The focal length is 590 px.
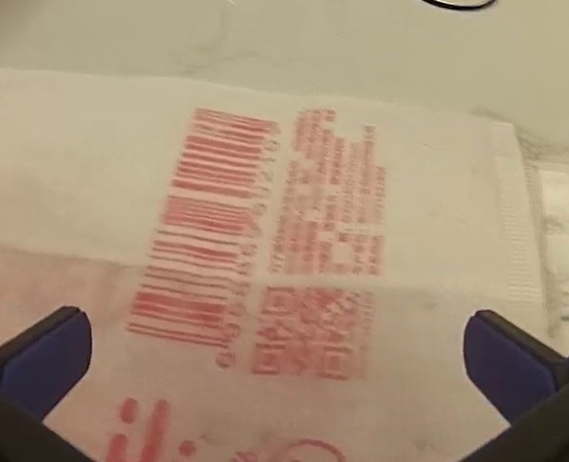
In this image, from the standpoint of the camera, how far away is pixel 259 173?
23.9cm

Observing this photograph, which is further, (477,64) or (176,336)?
(477,64)

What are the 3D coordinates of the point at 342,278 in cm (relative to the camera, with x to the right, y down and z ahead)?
(2.0, 1.7, 20.9)

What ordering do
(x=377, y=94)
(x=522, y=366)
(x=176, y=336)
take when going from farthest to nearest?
(x=377, y=94), (x=176, y=336), (x=522, y=366)

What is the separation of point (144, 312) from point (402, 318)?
0.087m

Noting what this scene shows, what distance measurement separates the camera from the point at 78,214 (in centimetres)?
22.4

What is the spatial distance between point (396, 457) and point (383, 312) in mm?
50

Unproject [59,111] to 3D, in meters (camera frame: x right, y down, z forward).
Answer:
(-0.105, -0.055, 0.264)

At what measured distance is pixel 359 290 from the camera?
207 mm

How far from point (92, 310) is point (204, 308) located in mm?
39

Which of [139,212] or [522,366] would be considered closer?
[522,366]

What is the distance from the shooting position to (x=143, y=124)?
0.255 metres

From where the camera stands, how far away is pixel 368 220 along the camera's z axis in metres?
0.224

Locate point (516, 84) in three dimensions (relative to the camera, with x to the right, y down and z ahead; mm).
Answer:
(112, -69, 270)

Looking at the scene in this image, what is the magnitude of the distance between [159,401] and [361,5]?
0.230m

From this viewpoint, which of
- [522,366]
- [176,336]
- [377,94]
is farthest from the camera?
[377,94]

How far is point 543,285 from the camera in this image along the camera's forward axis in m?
0.208

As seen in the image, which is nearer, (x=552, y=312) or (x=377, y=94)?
(x=552, y=312)

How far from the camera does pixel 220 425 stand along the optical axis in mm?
180

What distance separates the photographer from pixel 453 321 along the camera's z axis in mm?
199

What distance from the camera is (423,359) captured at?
0.192m

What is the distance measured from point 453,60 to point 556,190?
0.287 ft

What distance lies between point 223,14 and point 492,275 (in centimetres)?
19.4
